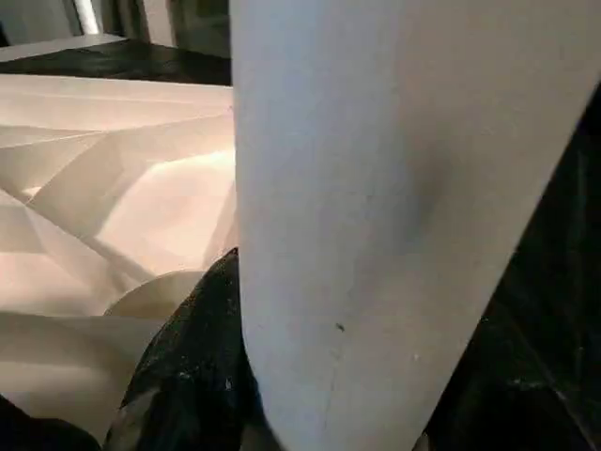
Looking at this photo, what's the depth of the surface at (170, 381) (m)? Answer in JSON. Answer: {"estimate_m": 0.066}
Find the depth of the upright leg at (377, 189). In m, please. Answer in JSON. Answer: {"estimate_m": 0.045}
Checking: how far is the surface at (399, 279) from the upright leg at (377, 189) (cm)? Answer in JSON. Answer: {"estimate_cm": 1.4}
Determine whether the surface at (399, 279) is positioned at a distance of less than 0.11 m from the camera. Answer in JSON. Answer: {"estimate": true}
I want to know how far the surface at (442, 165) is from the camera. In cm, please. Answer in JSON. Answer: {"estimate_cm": 4.3}
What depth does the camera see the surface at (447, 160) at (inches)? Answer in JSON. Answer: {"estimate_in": 1.7}
